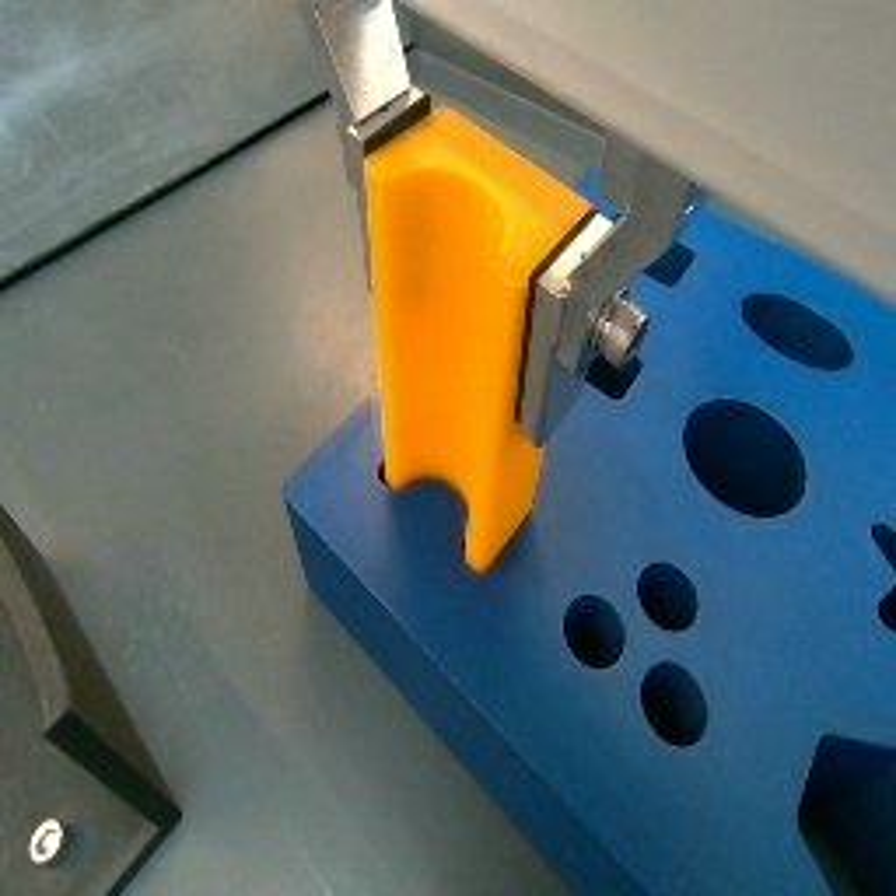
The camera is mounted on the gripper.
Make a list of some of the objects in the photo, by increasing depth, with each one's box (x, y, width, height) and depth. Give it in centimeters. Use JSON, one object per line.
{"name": "black plastic part", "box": [0, 508, 178, 388], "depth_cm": 13.9}
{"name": "blue block with holes", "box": [287, 210, 609, 686], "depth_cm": 16.3}

